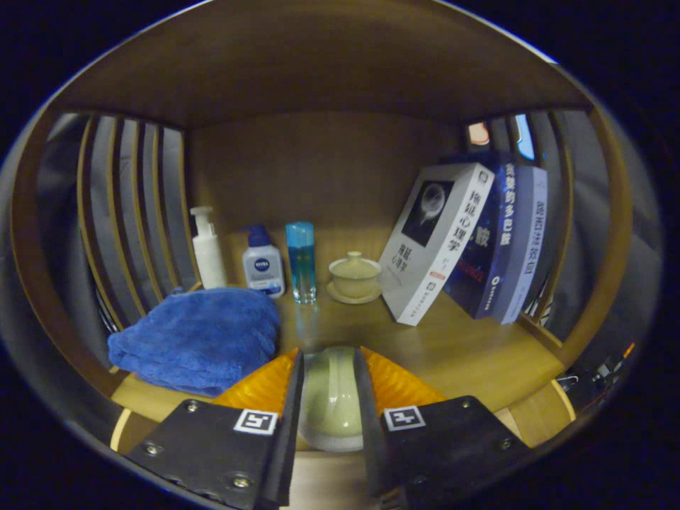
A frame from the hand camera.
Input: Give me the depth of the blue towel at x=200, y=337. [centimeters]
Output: ~17.6 centimeters
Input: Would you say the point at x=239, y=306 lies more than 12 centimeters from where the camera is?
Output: Yes
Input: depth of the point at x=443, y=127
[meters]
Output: ~0.359 meters
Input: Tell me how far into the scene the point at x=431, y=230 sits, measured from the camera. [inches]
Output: ~11.3 inches
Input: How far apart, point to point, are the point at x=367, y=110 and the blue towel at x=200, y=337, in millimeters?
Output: ~446 millimeters
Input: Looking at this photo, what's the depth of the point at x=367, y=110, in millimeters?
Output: ~328 millimeters
